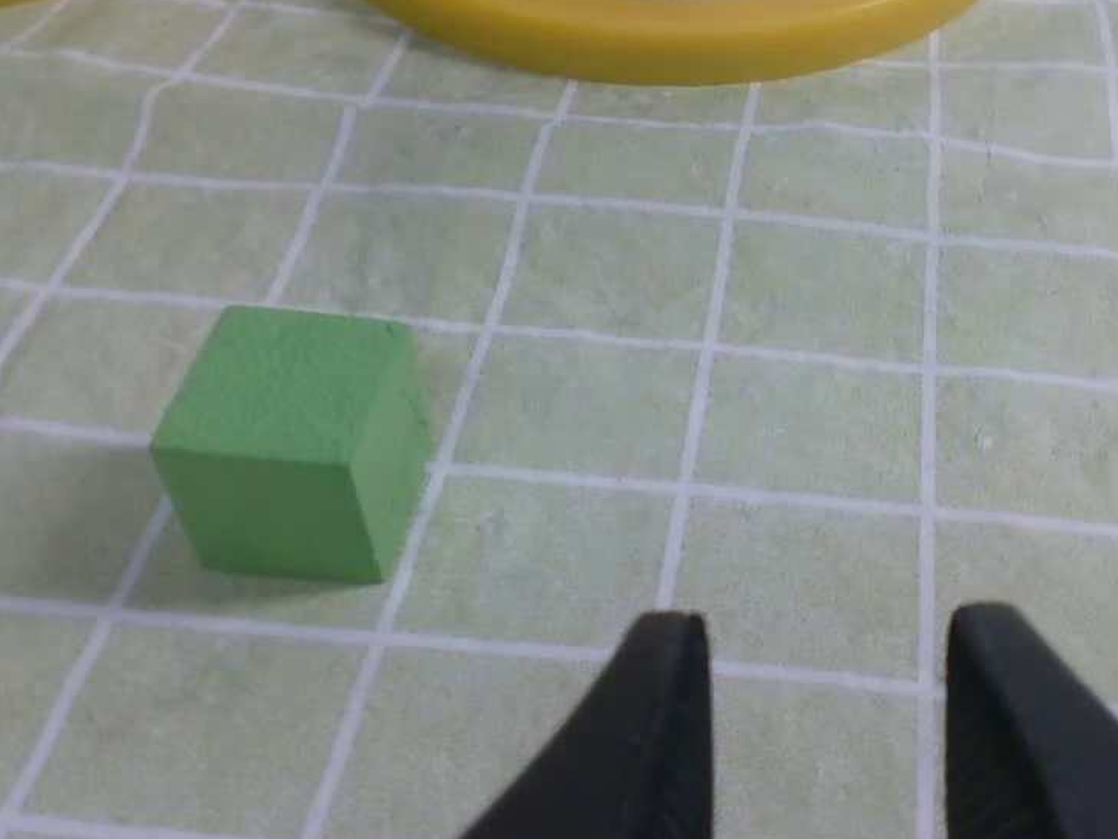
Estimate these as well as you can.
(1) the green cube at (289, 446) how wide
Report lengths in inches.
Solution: 1.9 in
